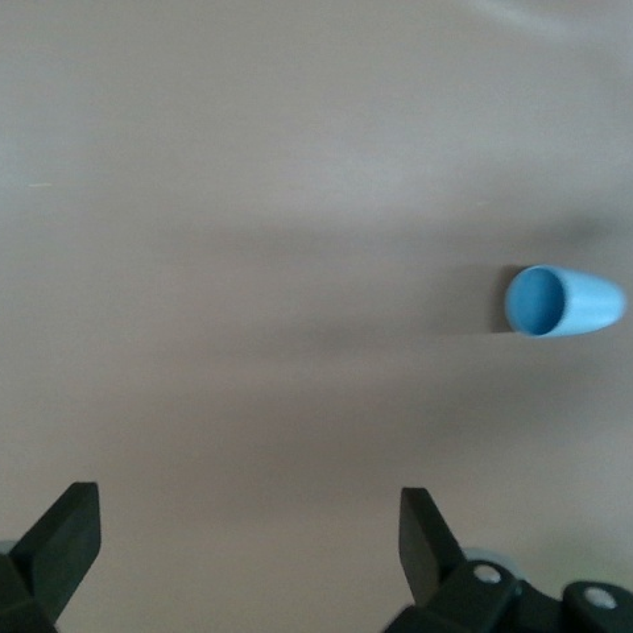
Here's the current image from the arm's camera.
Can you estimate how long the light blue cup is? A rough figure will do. 133 mm
